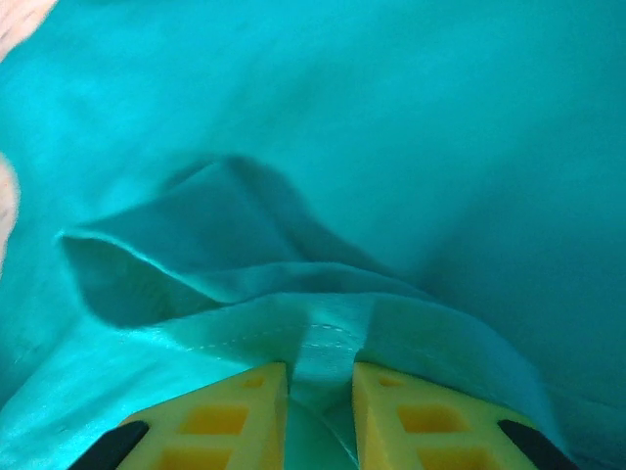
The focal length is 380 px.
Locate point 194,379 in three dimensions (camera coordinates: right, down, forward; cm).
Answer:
(-3.1, 3.6, 9.8)

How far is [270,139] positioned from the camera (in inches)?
3.84

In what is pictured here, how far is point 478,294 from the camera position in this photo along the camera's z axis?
8.7 cm

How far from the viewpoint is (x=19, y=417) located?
0.111m

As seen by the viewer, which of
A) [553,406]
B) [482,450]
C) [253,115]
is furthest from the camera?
[253,115]

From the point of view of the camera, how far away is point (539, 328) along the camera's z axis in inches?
3.22

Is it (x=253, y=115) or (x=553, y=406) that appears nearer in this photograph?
(x=553, y=406)

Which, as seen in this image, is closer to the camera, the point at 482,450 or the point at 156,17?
the point at 482,450

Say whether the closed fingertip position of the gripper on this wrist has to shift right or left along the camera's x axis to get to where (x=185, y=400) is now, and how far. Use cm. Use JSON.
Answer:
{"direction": "left", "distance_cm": 2.6}

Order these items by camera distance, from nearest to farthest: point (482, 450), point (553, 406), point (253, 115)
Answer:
point (482, 450)
point (553, 406)
point (253, 115)

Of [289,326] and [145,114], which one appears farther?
[145,114]

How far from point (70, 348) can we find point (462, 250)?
110 millimetres

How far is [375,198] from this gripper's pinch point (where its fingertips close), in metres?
0.046

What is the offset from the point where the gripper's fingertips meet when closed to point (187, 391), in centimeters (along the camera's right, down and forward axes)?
(-3.5, 0.5, 0.7)

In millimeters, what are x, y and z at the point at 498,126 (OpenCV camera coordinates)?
(42, -25, 86)

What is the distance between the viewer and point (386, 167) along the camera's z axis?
0.306 ft

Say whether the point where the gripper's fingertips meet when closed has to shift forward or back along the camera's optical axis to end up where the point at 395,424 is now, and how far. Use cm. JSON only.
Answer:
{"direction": "back", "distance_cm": 3.0}

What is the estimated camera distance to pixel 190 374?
9.8cm

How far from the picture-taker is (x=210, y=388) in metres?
0.076

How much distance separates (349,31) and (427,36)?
0.019m

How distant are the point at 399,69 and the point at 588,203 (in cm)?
5.2

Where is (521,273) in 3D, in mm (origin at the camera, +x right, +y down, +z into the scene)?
(46, 8, 85)

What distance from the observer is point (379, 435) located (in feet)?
0.198

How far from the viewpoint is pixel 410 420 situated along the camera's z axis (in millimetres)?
72

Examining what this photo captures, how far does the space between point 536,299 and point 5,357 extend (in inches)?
6.21

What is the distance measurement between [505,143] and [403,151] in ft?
0.074

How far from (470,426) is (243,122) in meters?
0.084
